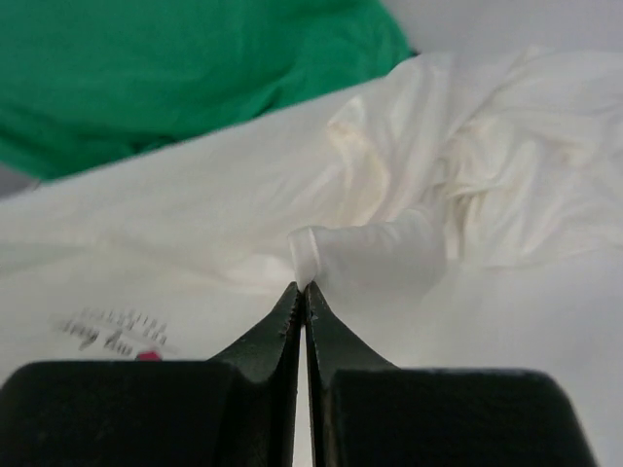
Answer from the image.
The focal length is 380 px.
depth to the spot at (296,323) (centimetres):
10.7
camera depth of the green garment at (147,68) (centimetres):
31.5
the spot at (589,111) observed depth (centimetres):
36.6
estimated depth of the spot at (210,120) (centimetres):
40.0
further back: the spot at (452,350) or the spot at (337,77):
spot at (337,77)
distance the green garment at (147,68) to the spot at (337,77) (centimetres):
18.2
